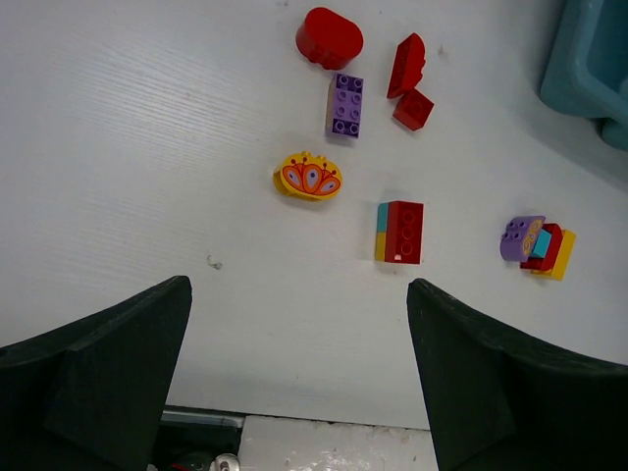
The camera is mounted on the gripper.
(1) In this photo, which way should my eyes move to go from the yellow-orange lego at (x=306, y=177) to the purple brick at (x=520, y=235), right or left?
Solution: Right
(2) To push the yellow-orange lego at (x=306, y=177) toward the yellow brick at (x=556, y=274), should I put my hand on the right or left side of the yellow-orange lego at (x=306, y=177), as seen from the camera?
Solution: Left
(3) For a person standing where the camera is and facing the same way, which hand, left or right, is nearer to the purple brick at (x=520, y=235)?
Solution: Right
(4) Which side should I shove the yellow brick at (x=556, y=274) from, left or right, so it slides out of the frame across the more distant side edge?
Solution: Right
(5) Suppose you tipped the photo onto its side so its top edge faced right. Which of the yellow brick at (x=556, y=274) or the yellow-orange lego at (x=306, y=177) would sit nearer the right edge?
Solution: The yellow-orange lego
